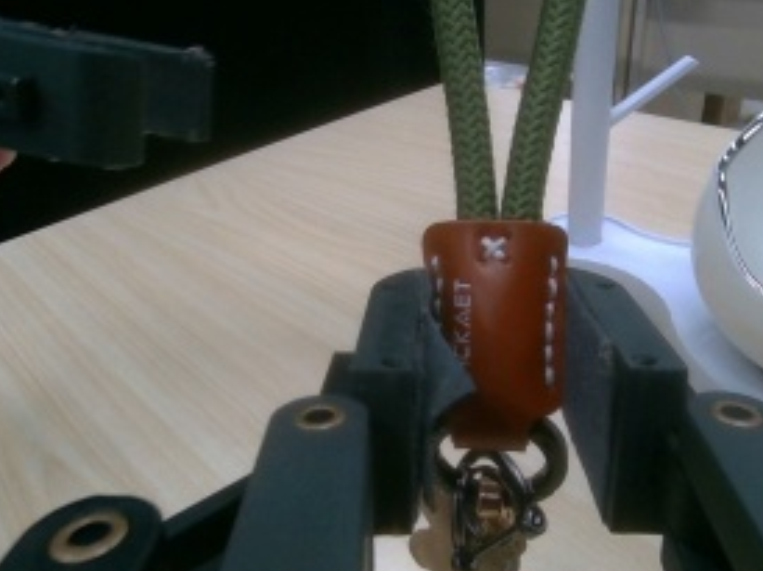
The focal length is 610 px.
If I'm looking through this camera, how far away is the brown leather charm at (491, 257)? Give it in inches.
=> ~3.3 in
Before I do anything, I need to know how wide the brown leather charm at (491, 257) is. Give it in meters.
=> ~0.017 m
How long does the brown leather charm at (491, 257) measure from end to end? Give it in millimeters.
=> ~33 mm
